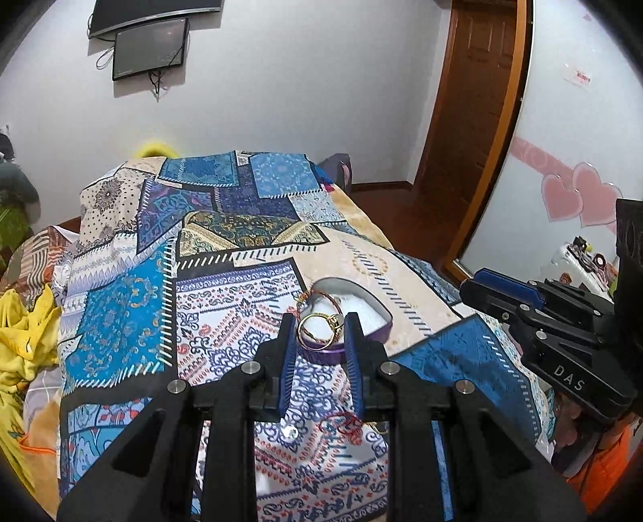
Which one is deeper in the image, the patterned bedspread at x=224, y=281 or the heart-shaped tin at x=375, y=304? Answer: The patterned bedspread.
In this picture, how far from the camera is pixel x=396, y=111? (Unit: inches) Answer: Estimated at 64.5 in.
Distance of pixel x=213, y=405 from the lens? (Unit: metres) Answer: About 0.059 m from the camera.
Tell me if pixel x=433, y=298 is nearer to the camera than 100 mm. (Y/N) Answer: N
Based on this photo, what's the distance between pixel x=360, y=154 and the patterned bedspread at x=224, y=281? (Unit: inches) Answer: 68.7 in
